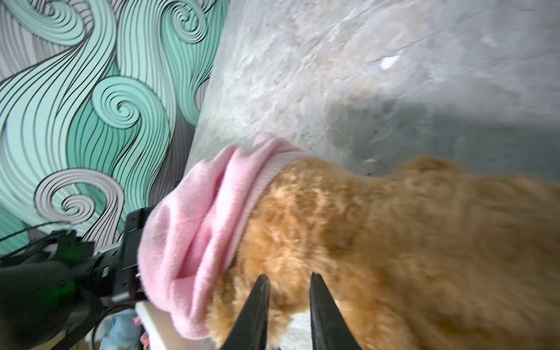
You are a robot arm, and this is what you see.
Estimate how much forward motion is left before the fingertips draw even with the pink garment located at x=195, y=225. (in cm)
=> About 4.5 cm
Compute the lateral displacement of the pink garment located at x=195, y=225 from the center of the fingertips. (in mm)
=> Left 62 mm
